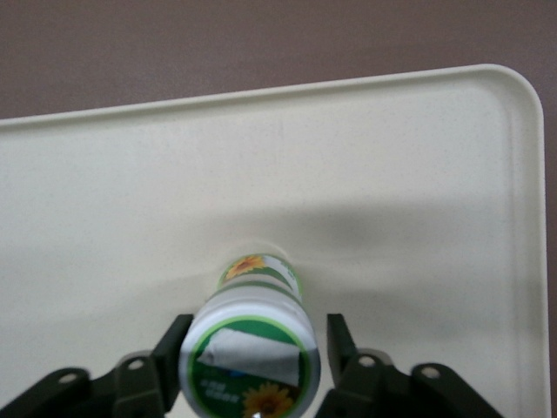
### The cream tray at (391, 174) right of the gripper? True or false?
True

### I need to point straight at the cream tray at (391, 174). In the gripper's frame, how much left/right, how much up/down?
Right by 7.5 cm, up by 6.8 cm

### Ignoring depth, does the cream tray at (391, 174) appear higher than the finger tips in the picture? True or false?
True

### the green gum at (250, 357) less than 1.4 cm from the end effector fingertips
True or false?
False

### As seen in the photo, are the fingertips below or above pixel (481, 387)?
Above

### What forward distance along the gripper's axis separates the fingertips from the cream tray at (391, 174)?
5.7 cm

